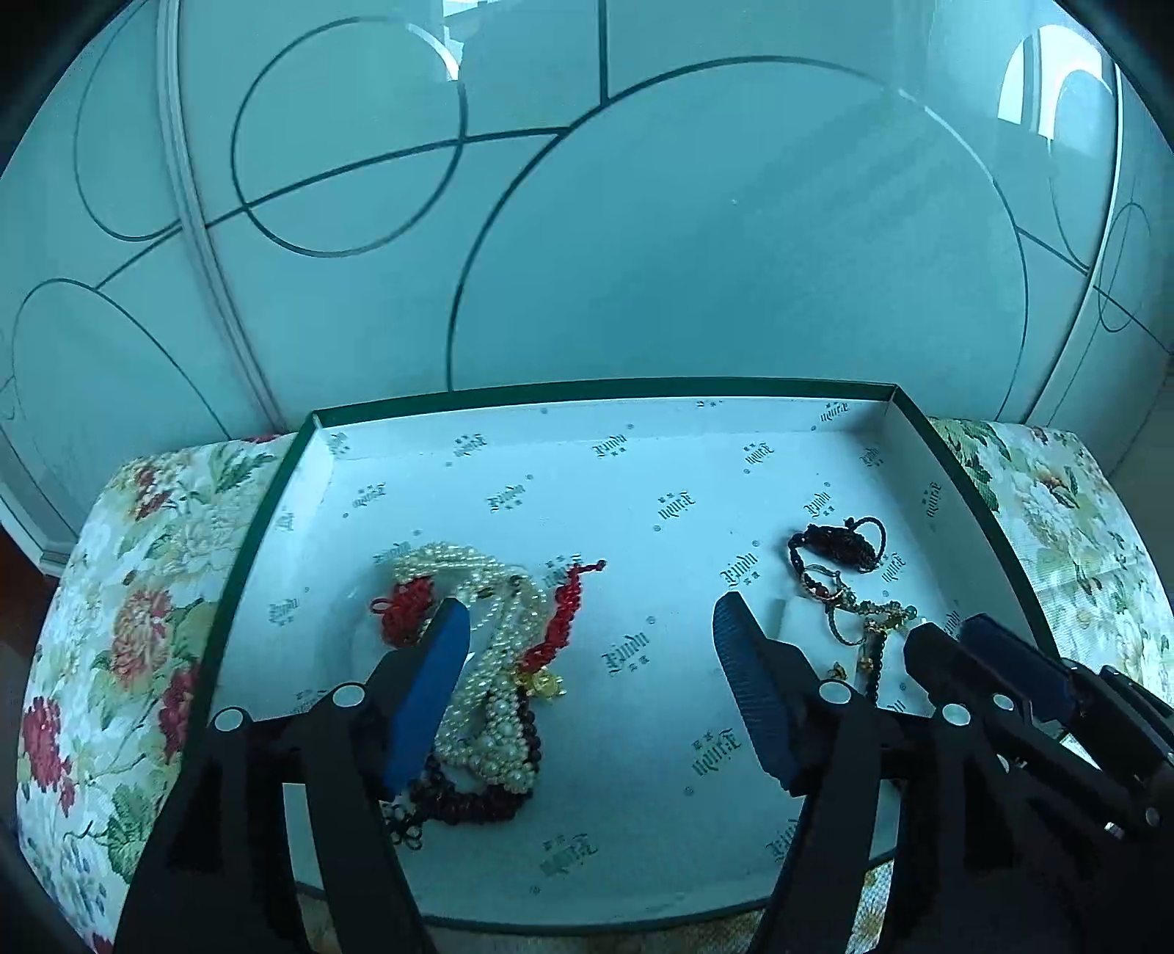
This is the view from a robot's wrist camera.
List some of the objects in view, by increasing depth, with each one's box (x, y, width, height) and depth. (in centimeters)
pearl bead necklace: [391, 543, 158, 251]; 12.6 cm
black cord bracelet: [788, 517, 99, 78]; 17.3 cm

